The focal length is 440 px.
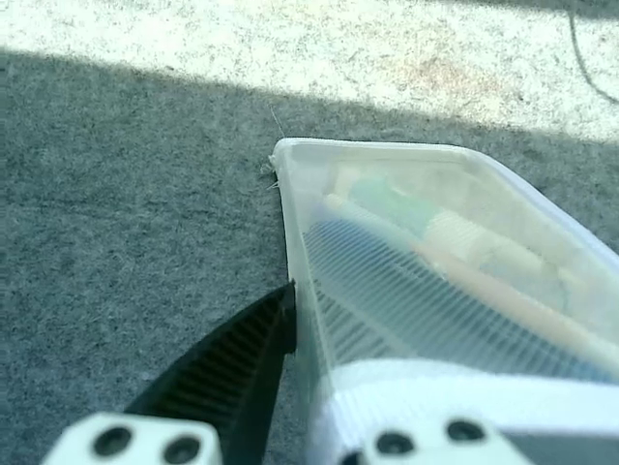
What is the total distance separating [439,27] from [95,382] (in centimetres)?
29.8

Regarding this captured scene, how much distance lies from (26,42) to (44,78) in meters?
0.028

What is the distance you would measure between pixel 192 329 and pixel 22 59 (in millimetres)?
200

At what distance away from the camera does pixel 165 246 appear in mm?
261

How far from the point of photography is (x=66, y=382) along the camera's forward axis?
25.4 centimetres

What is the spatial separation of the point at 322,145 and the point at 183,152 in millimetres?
86

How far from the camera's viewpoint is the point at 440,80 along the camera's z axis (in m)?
0.272

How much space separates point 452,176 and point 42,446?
281 mm

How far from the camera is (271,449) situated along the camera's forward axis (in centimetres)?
24.9

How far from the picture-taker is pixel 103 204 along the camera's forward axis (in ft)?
0.866

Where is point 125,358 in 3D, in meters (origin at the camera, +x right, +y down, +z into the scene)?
(-0.106, 0.074, 0.255)

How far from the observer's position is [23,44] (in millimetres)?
275

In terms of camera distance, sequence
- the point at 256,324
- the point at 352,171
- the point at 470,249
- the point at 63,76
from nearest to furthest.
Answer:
the point at 256,324 < the point at 470,249 < the point at 352,171 < the point at 63,76

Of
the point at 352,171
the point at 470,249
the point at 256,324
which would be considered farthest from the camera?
the point at 352,171

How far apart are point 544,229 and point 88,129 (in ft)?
0.885

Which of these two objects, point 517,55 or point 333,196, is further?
point 517,55

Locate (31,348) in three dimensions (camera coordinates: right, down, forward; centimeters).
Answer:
(-16.1, 6.8, 25.6)

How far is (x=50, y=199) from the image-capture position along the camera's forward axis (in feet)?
0.867

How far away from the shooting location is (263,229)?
0.860 feet

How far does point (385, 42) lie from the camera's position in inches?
10.83

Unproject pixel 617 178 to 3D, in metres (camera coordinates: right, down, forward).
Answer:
(0.187, -0.032, 0.265)

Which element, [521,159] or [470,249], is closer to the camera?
[470,249]
